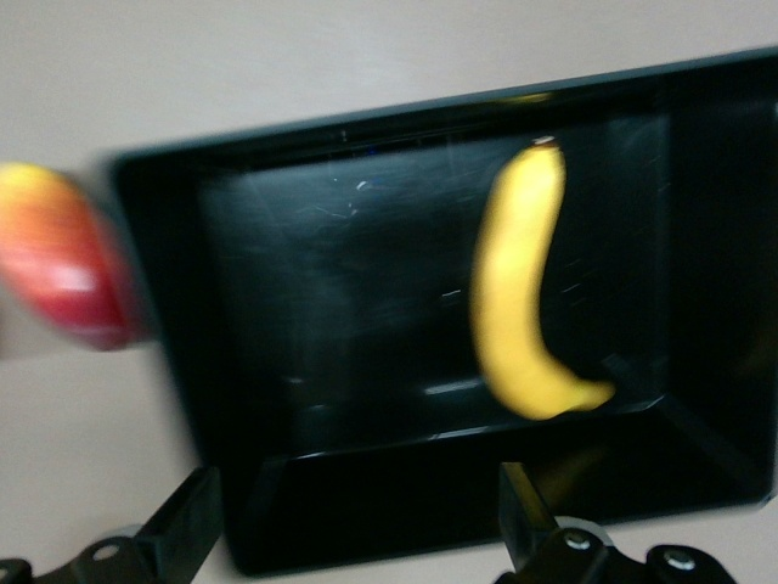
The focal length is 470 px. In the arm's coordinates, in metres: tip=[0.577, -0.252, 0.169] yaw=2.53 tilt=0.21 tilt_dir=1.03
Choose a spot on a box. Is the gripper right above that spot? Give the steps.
Box: pixel (184, 315)
Spot straight below the gripper: (373, 314)
Offset right in the picture ≈ -0.102 m
Offset up in the picture ≈ 0.025 m
Picture right, in the arm's axes = (cos(yaw), sin(yaw)) = (cos(2.53), sin(2.53)) = (-0.819, 0.574)
Picture up, in the arm's axes = (-sin(yaw), cos(yaw)) = (-0.574, -0.819)
Move = offset right · picture right + offset up · picture up = -0.102 · (-0.819, 0.574) + 0.025 · (-0.574, -0.819) = (0.069, -0.079) m
Goal = tip + move = (0.577, -0.252) + (0.069, -0.079) = (0.646, -0.331) m
Distance to move = √(0.069² + (-0.079)²) = 0.105 m
Lined up (within 0.02 m)? 0.105 ≥ 0.02, so no
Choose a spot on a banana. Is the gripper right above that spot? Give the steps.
Banana: pixel (518, 298)
Spot straight below the gripper: (373, 314)
Offset right in the picture ≈ 0.090 m
Offset up in the picture ≈ 0.020 m
Picture right, in the arm's axes = (cos(yaw), sin(yaw)) = (cos(2.53), sin(2.53)) = (-0.819, 0.574)
Picture up, in the arm's axes = (-sin(yaw), cos(yaw)) = (-0.574, -0.819)
Move = offset right · picture right + offset up · picture up = 0.090 · (-0.819, 0.574) + 0.020 · (-0.574, -0.819) = (-0.085, 0.035) m
Goal = tip + move = (0.577, -0.252) + (-0.085, 0.035) = (0.492, -0.217) m
Distance to move = √((-0.085)² + 0.035²) = 0.092 m
Lined up (within 0.02 m)? 0.092 ≥ 0.02, so no
